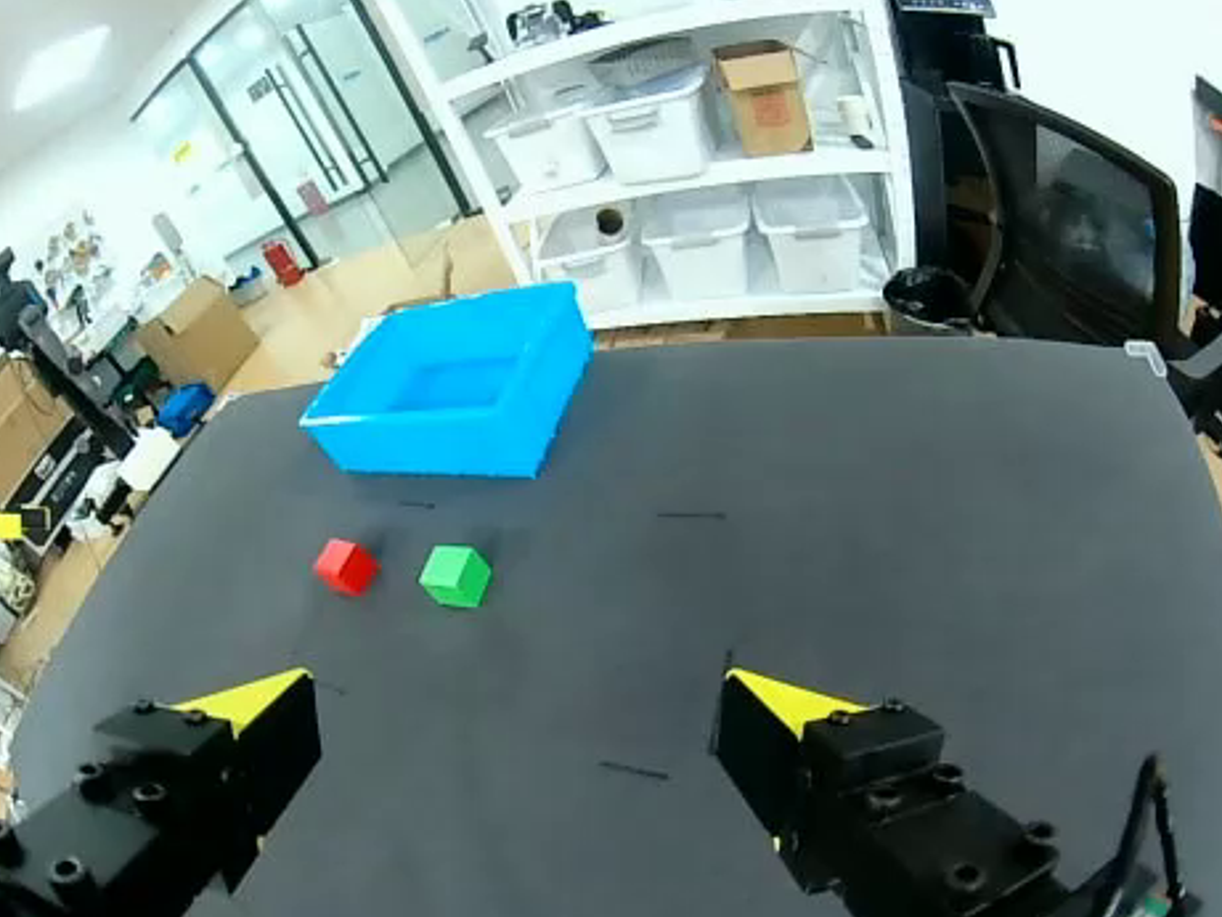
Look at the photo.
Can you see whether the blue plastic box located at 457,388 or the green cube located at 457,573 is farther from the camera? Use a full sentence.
Of the pair the blue plastic box located at 457,388 and the green cube located at 457,573, the one farther out is the blue plastic box.
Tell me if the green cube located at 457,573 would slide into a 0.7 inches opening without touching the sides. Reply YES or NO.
NO.
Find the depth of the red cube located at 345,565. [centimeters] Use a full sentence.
The camera is separated from the red cube located at 345,565 by 39.4 centimeters.
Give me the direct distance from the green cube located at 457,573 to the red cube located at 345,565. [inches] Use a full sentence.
A straight line from the green cube located at 457,573 to the red cube located at 345,565 would be 4.1 inches long.
